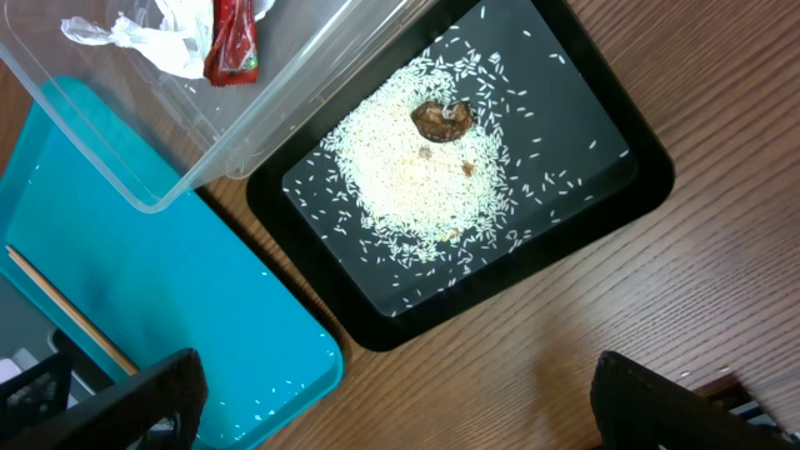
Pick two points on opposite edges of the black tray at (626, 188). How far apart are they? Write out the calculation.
Actual size ≈ 28.4 cm
Edges: (300, 270), (605, 65)
Size in pixels = √((605 − 300)² + (270 − 65)²) = 367 px
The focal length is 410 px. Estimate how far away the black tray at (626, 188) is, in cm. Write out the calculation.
Depth = focal length × actual size ÷ size in pixels = 410 × 28.4 ÷ 367 = 31.7 cm
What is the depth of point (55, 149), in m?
0.427
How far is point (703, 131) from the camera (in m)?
0.266
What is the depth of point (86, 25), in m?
0.321
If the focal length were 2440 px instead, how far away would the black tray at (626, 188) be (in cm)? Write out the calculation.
Depth = focal length × actual size ÷ size in pixels = 2440 × 28.4 ÷ 367 = 188.8 cm
